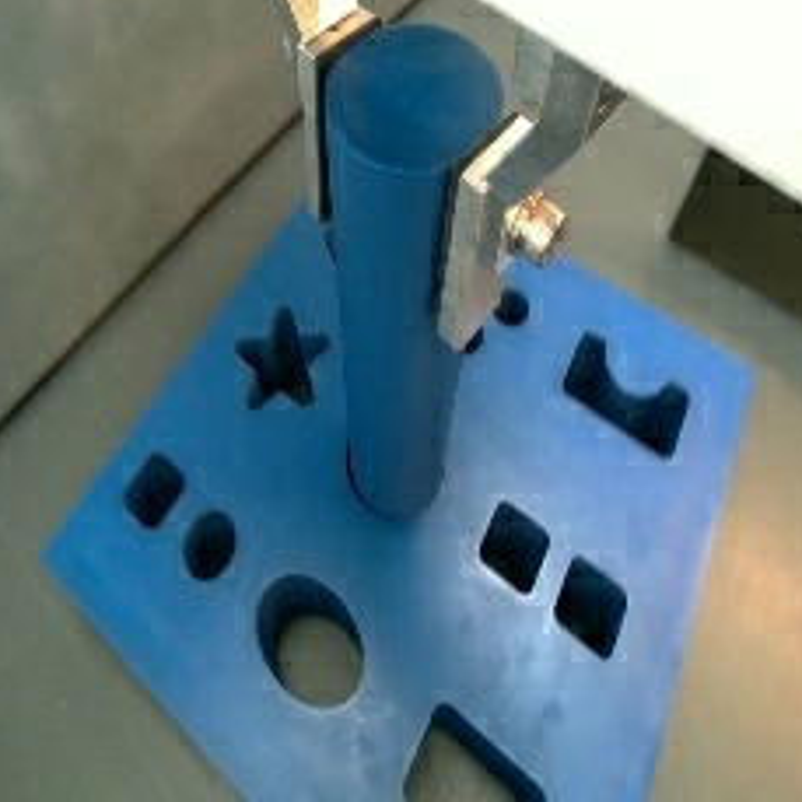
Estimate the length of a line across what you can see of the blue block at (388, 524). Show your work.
Real span ≈ 24.2 cm
Edge pixels: (116, 455), (696, 603)
Span in pixels = sqrt((696 - 116)^2 + (603 - 455)^2) = 599 px
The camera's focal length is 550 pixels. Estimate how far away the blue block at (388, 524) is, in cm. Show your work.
Depth = focal length * real span / span in pixels = 550 * 24.2 / 599 = 22.2 cm
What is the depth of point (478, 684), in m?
0.198
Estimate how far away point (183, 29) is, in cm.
35.4
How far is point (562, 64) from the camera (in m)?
0.097
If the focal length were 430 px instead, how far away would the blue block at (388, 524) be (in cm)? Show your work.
Depth = focal length * real span / span in pixels = 430 * 24.2 / 599 = 17.4 cm
